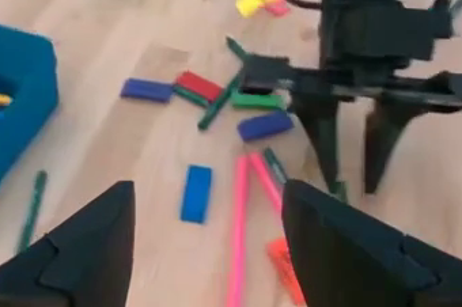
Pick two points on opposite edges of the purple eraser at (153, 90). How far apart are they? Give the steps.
Actual size ≈ 5.3 cm
Opposite edges: (122, 87), (173, 93)
Size in the image = √((173 − 122)² + (93 − 87)²) = 51 px
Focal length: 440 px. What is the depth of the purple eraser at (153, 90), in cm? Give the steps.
Depth = focal length × actual size / size in the image = 440 × 5.3 / 51 = 45.7 cm
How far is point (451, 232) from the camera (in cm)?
34.7
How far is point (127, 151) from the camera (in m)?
0.405
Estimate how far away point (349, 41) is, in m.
0.307
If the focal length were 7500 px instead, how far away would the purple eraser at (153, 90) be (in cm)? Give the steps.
Depth = focal length × actual size / size in the image = 7500 × 5.3 / 51 = 779.4 cm
